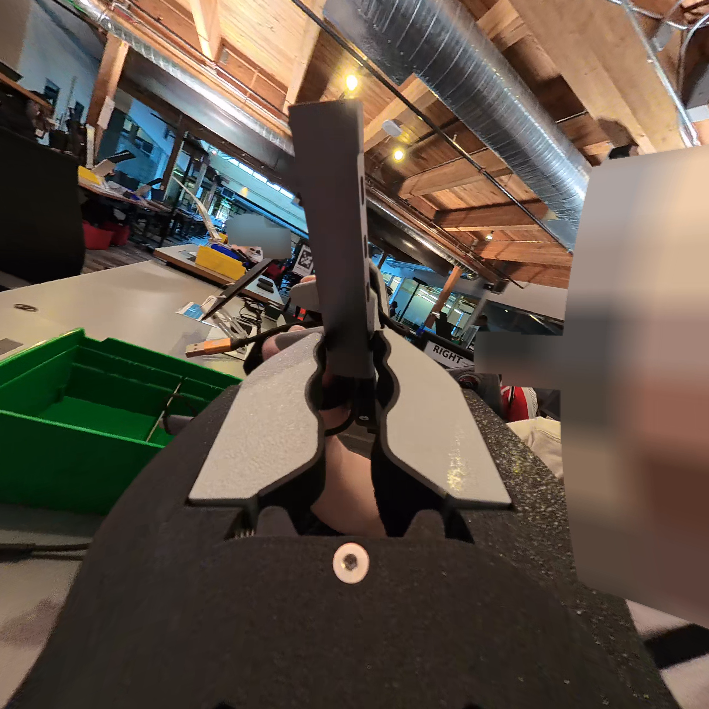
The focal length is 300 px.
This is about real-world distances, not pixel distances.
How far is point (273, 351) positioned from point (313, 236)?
0.101 meters

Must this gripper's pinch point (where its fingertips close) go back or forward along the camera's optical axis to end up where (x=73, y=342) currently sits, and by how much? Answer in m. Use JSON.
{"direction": "forward", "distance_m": 0.256}

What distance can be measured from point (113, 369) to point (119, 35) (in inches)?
255.40

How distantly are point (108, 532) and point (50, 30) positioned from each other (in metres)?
8.108

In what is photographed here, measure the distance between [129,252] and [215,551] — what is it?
18.310 ft

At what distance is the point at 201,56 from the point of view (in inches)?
177.09

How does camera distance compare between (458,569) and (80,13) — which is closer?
(458,569)

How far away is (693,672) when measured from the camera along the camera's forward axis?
23.1cm

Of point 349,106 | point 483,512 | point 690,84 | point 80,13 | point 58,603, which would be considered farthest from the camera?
point 80,13

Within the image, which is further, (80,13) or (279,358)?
(80,13)

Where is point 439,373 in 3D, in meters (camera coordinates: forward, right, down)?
(0.101, 0.029, 0.006)

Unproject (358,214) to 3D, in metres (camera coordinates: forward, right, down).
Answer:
(0.103, 0.001, -0.048)

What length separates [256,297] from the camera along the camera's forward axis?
6.155 ft

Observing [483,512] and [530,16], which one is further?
[530,16]

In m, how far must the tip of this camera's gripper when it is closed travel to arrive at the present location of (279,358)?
0.046

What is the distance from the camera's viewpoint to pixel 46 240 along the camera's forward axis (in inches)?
43.23

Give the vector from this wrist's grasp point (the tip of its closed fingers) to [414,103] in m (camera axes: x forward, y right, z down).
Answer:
(3.092, 0.658, -2.721)

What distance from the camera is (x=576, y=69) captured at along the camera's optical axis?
6.239ft

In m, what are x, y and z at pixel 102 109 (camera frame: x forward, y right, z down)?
(4.509, -3.826, -3.709)

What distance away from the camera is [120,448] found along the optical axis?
0.274 metres

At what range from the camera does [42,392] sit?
1.196 feet

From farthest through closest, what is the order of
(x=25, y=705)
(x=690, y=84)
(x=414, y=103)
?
(x=414, y=103) → (x=690, y=84) → (x=25, y=705)

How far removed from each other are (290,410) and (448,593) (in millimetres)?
55

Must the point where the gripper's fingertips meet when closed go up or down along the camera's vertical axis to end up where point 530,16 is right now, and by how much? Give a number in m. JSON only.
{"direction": "up", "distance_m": 1.975}

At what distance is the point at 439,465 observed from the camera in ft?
0.230

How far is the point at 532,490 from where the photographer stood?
0.213 feet

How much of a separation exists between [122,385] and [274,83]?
6.439m
